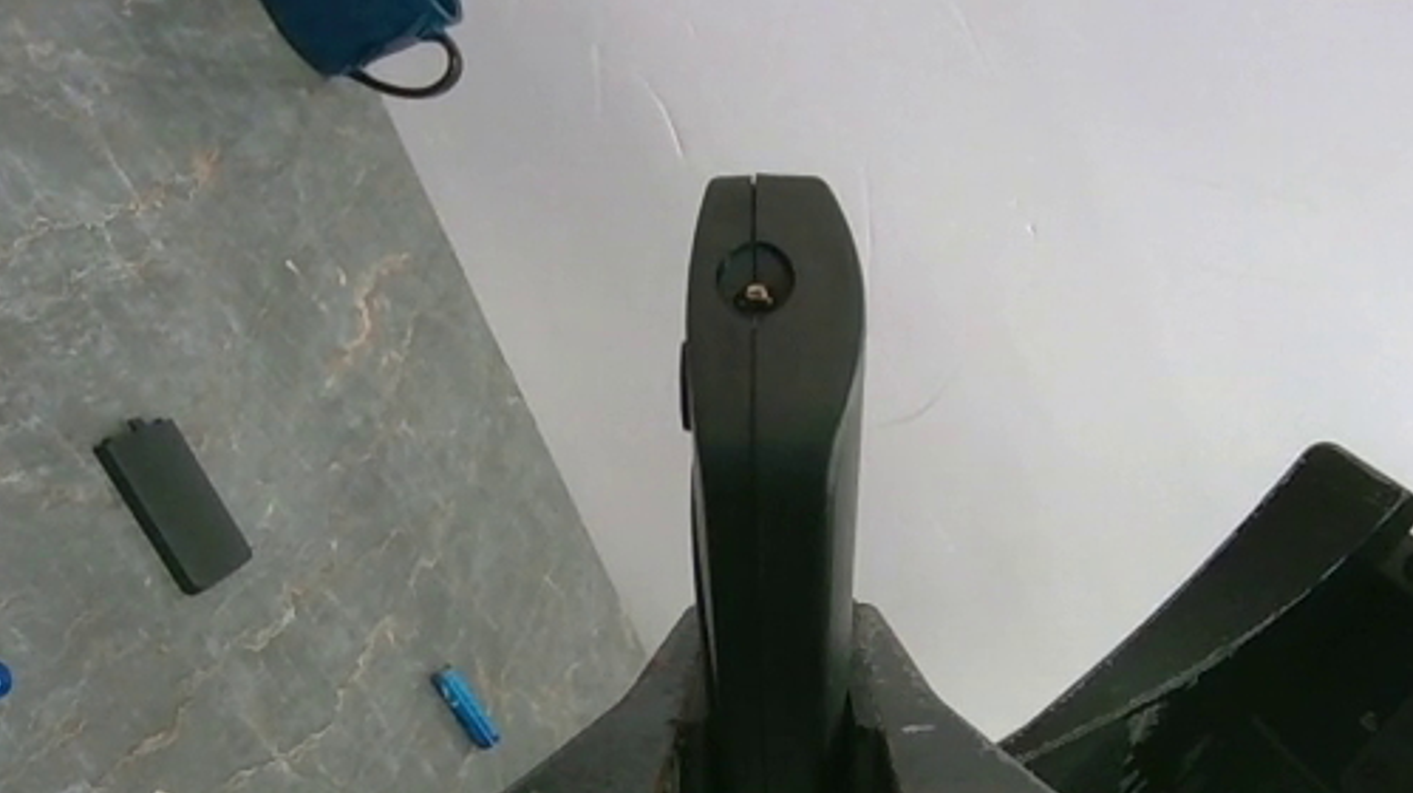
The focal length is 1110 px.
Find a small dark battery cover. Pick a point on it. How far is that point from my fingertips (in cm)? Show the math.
Where the fingertips would meet: at (784, 638), depth ≈ 14.9 cm
Small dark battery cover: at (151, 463), depth ≈ 36.4 cm
Ahead = object depth - fingertip depth = 36.4 - 14.9 = 21.5 cm
Right of the fingertips ≈ -21.3 cm
Down from the fingertips ≈ -2.9 cm
Total distance = √(ahead² + right² + down²) = √(21.5² + (-21.3)² + (-2.9)²) = 30.4 cm
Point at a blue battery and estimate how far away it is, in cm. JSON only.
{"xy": [448, 681], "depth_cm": 49.2}
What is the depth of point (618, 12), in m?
0.754
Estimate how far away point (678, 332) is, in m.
0.787
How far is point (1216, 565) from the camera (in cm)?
19.9
